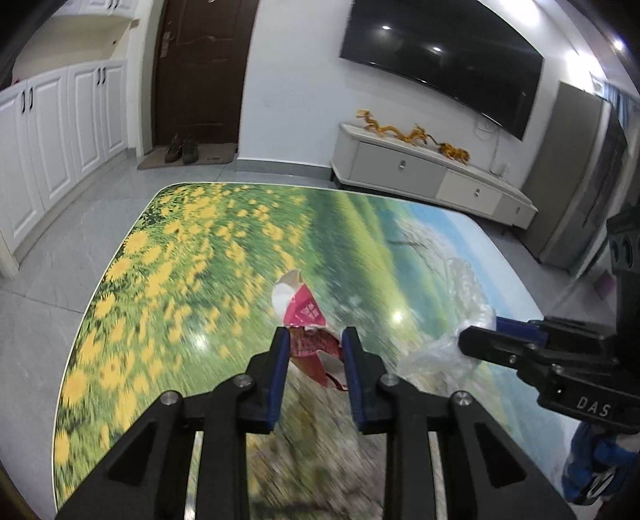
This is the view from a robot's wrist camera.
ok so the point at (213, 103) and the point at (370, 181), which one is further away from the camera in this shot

The point at (213, 103)

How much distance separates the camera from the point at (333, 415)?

14.5 centimetres

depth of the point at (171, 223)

25.8 centimetres

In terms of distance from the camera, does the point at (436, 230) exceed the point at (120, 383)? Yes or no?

Yes

